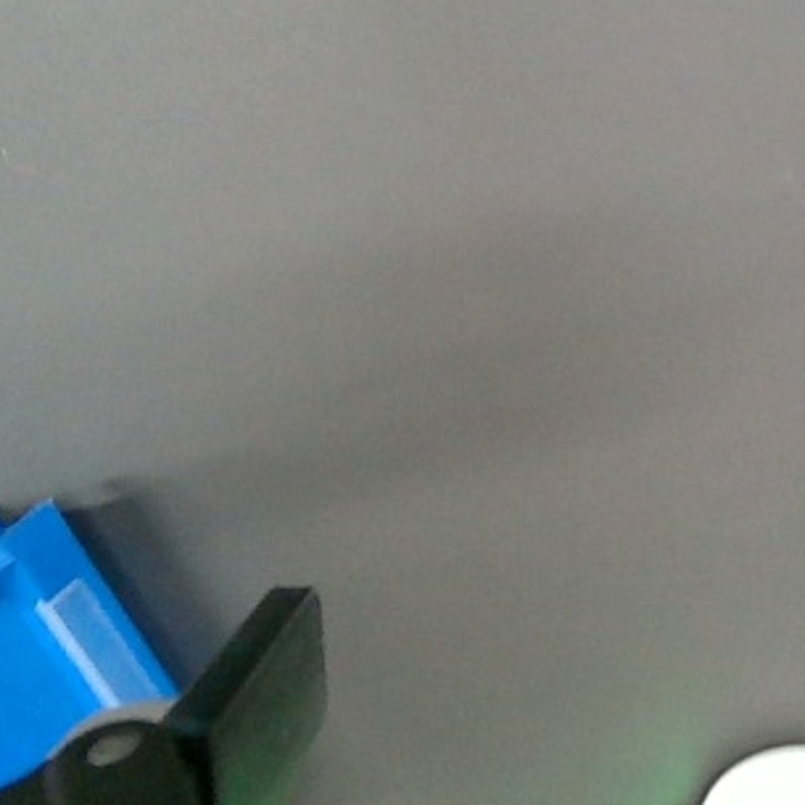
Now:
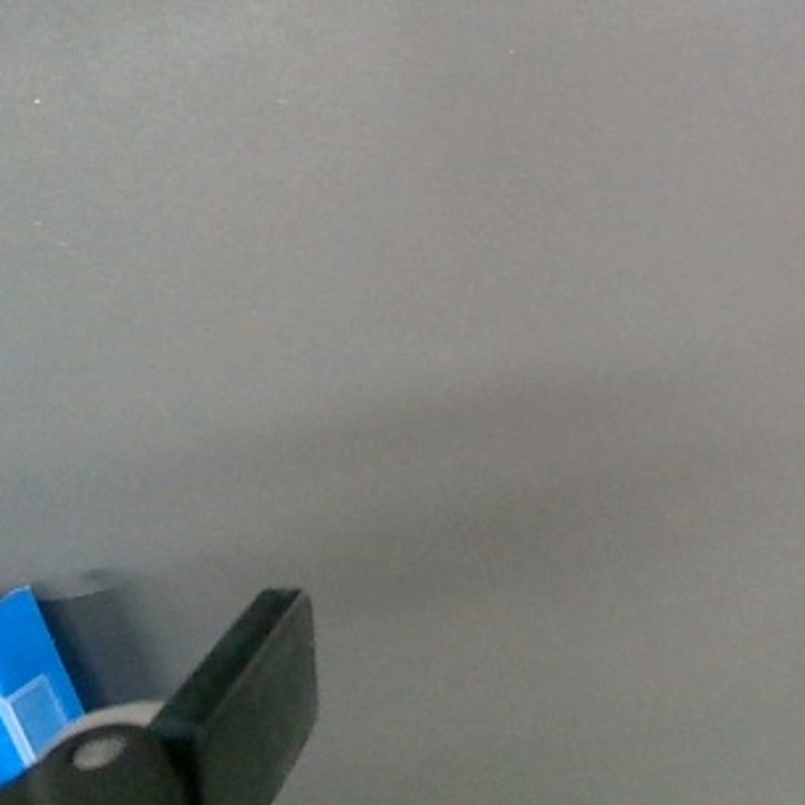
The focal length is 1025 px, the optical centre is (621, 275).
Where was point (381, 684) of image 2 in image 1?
[396, 560]
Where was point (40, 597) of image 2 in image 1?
[64, 509]
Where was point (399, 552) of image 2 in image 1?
[401, 440]
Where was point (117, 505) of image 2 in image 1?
[124, 417]
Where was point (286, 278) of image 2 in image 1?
[261, 188]
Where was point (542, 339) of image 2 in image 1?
[519, 229]
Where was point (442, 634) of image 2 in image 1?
[448, 511]
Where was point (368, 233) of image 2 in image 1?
[338, 138]
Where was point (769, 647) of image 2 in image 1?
[756, 499]
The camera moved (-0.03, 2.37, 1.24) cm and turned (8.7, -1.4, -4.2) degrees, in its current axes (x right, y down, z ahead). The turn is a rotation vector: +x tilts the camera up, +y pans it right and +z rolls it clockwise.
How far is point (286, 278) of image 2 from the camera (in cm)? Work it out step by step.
Same point in image 1: (261, 188)
Lens distortion: small
With the camera's turn undone = (261, 188) rotated by (-8.7, 1.4, 4.2) degrees = (292, 319)
Parallax in y = 319 - 278 = 41 px
Pixels from centre = 319 - 275 = 44 px
Depth = (focal length × move down - pixels from centre × move ahead) / parallax = (1025 × 2.37 - 44 × 1.24) / 41 = (2429.25 - 54.56) / 41 = 2374.69 / 41 = 57.9 cm
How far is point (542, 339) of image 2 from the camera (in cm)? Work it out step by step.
Same point in image 1: (519, 229)
Lens distortion: small
With the camera's turn undone = (519, 229) rotated by (-8.7, 1.4, 4.2) degrees = (542, 378)
Parallax in y = 378 - 339 = 39 px
Pixels from centre = 378 - 275 = 103 px
Depth = (focal length × move down - pixels from centre × move ahead) / parallax = (1025 × 2.37 - 103 × 1.24) / 39 = (2429.25 - 127.72) / 39 = 2301.53 / 39 = 59.0 cm
